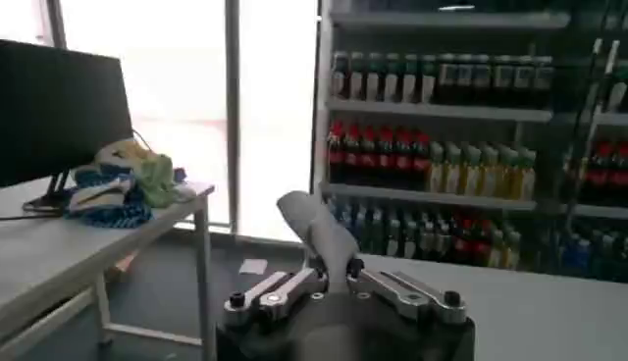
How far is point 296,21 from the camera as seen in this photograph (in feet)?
6.25

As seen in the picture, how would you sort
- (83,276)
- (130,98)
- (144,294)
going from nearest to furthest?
1. (83,276)
2. (144,294)
3. (130,98)

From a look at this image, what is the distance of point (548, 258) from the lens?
1.27 m

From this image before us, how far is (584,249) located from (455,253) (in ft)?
1.63

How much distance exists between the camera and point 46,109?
82.8cm

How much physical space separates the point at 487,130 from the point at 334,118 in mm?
772

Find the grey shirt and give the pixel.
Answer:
(319,231)

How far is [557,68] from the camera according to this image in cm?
123.4

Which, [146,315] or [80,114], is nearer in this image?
[80,114]

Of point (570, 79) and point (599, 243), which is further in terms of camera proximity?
point (599, 243)

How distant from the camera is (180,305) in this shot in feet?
5.50

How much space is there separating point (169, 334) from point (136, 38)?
180.7 centimetres

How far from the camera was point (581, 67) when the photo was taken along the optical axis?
1.12 m

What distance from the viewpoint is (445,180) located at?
1357 mm

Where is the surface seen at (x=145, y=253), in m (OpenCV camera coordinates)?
(-1.140, 0.464, 2.169)

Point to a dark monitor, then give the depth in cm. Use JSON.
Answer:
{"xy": [59, 108], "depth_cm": 86.2}

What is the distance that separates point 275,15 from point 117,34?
3.486 ft

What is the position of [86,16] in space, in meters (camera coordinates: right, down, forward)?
(-1.480, -1.093, 2.083)

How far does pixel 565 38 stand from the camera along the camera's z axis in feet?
3.95
